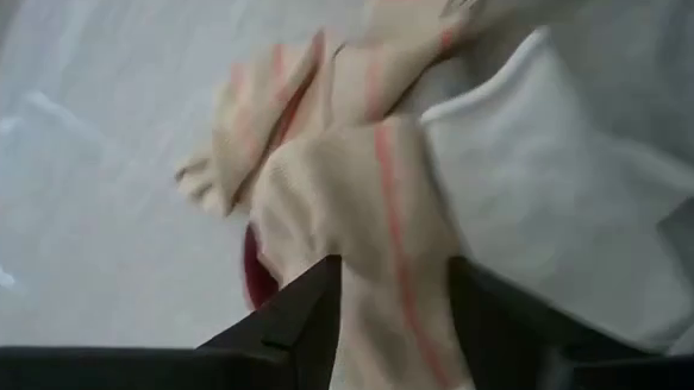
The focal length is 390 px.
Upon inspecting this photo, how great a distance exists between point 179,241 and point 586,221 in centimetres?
16.7

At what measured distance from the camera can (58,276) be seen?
0.202m

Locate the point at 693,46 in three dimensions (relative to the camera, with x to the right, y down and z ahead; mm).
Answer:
(111, -47, 123)

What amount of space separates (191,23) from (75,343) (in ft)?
0.575

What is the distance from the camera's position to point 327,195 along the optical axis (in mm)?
101

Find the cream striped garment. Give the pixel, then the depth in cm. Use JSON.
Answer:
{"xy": [395, 299], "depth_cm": 10.1}

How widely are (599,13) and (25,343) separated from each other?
30.9 centimetres

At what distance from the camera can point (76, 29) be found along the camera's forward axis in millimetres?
194

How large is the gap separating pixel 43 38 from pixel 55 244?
107mm

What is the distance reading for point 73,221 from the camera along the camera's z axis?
7.82 inches

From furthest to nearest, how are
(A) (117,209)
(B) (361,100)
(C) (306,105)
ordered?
(A) (117,209), (C) (306,105), (B) (361,100)

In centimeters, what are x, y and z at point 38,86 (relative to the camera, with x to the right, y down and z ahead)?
(-16.1, -5.7, 20.1)

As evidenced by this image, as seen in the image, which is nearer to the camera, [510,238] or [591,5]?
[510,238]

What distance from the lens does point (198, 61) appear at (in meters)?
0.178

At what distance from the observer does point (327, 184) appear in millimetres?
101

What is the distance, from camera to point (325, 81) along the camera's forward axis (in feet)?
0.417

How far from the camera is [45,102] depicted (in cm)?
20.0

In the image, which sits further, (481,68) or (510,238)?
(481,68)
